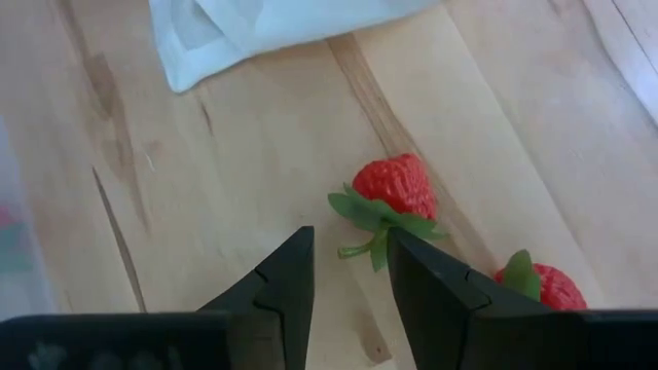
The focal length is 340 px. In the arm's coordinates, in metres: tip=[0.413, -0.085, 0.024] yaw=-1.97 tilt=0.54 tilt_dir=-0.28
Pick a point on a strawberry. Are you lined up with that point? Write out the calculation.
Strawberry: pixel (396, 187)
Where the gripper would land: (358, 241)
Gap right in the image: about 0.013 m
Gap up in the image: about 0.020 m
Image right, in the arm's axes = (cos(yaw), sin(yaw)) = (cos(-1.97), sin(-1.97)) = (-0.389, -0.921)
Image up, in the arm's axes = (-sin(yaw), cos(yaw)) = (0.921, -0.389)
Move = gap right * image right + gap up * image up = 0.013 * (-0.389, -0.921) + 0.020 * (0.921, -0.389) = (0.013, -0.020) m
Target = tip + move = (0.413, -0.085) + (0.013, -0.020) = (0.426, -0.105) m
Distance to move = sqrt(0.013^2 + (-0.020)^2) = 0.024 m
Lined up (within 0.02 m)? 0.024 >= 0.02, so no
